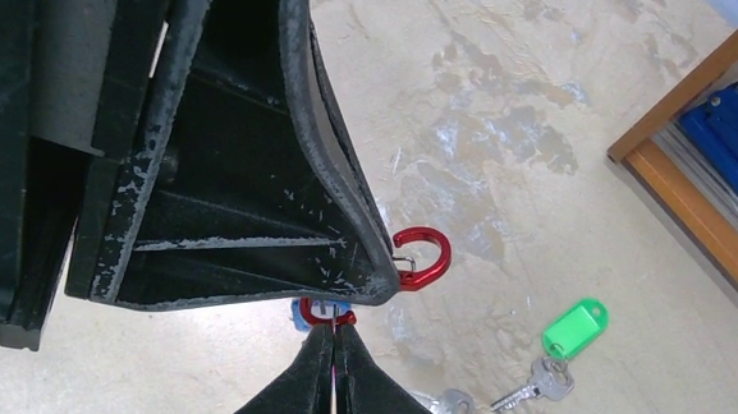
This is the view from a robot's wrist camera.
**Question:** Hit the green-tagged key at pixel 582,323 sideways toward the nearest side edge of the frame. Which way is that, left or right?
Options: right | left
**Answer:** right

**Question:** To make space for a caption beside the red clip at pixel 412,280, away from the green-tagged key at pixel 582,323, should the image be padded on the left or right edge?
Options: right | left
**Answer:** left

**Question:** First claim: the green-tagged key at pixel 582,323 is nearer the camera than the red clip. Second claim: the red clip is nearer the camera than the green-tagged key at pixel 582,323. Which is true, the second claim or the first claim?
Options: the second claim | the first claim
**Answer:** the second claim

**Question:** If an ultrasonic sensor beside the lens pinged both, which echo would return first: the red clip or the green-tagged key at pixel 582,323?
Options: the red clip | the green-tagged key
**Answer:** the red clip

